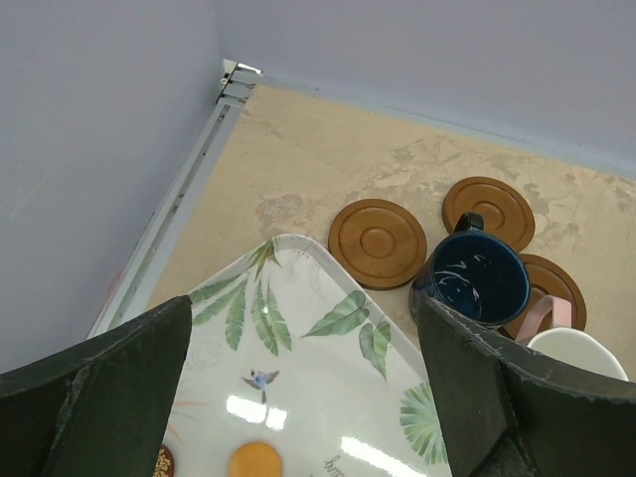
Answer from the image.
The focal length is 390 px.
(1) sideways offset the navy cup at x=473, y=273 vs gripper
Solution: 0.158 meters to the right
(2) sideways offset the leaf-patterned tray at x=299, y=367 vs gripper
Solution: 0.015 meters to the left
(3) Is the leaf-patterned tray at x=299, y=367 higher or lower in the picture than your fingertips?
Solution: lower
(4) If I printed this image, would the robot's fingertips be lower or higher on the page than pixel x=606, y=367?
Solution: higher
